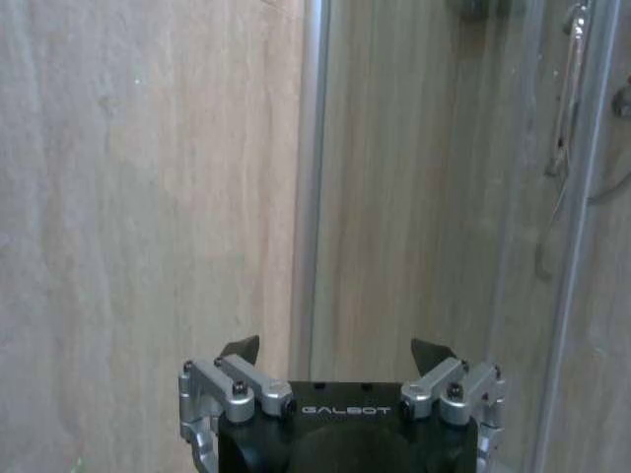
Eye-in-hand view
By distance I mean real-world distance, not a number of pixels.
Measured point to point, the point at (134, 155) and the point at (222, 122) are 13.5cm apart.
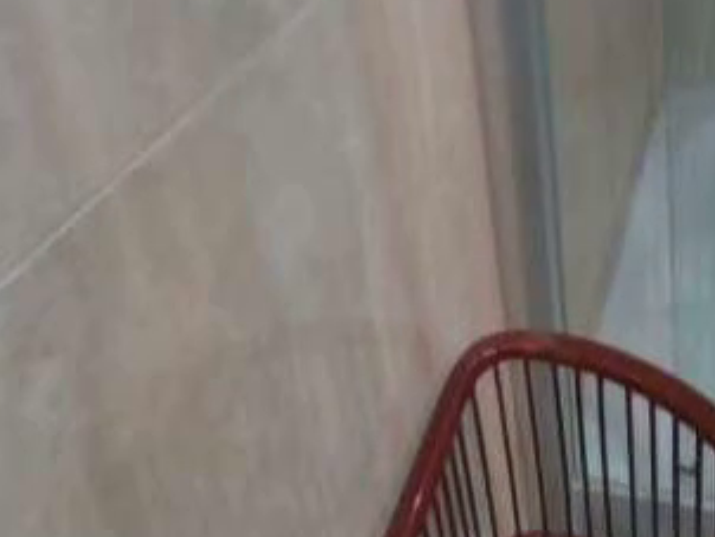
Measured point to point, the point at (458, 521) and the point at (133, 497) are 24.1cm apart.
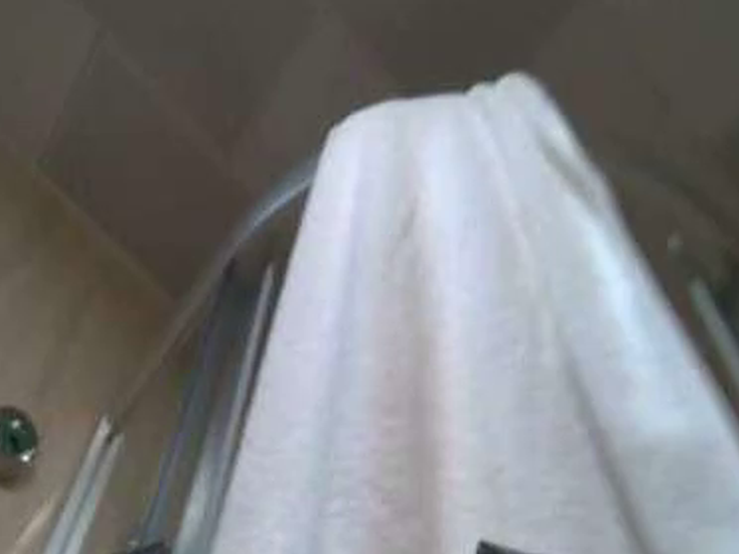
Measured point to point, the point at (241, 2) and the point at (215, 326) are 51.6cm apart.
